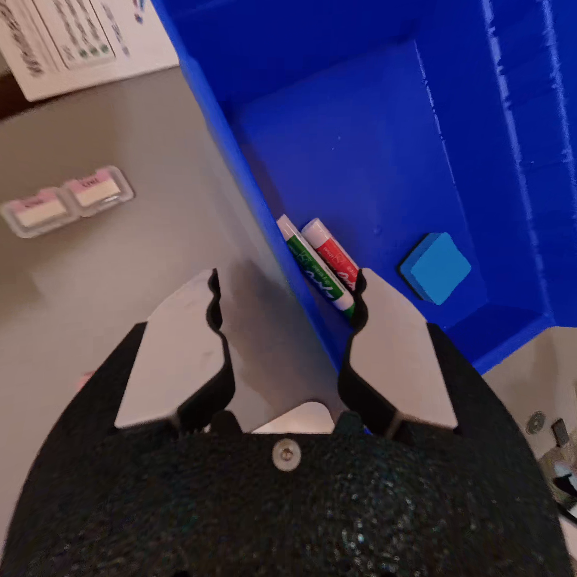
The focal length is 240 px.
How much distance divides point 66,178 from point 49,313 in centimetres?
9.2

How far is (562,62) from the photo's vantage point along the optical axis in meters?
0.14

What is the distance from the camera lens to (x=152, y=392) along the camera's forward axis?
65 mm

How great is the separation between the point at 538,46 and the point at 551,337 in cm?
31.8

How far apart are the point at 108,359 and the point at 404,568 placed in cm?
8.4

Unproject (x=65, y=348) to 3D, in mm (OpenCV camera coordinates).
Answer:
(-161, 43, 175)

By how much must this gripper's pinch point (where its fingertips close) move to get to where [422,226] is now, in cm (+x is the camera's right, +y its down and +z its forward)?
(12.8, -4.8, 8.7)

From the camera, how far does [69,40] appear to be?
148 millimetres

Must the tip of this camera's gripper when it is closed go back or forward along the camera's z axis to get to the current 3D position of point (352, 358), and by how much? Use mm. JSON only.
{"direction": "back", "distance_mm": 71}

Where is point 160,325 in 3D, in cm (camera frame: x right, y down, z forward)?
(-4.5, 1.3, 8.6)

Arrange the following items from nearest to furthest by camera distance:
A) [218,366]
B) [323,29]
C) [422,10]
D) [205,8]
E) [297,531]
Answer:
[297,531] → [218,366] → [205,8] → [323,29] → [422,10]

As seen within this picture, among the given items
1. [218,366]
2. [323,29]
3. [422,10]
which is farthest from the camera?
[422,10]

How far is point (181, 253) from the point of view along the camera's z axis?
0.605 feet

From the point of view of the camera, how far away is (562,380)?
32.4 centimetres

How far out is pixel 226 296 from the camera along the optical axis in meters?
0.20

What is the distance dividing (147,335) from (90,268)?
5.17 inches

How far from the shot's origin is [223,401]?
0.07 m

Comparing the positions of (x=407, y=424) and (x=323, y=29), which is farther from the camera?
(x=323, y=29)

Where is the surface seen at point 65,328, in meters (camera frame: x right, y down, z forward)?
(-0.159, 0.029, 0.173)

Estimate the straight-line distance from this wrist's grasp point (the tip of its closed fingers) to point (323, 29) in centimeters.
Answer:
14.8

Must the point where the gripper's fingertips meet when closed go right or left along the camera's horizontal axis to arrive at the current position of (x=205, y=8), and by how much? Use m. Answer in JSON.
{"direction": "left", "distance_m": 0.033}

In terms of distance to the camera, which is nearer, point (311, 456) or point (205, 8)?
point (311, 456)

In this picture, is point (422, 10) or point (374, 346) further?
point (422, 10)

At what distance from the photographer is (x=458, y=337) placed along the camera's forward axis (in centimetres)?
24.4

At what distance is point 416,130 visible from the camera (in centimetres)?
21.2

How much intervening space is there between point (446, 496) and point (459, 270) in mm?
225

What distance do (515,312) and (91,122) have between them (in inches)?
15.11
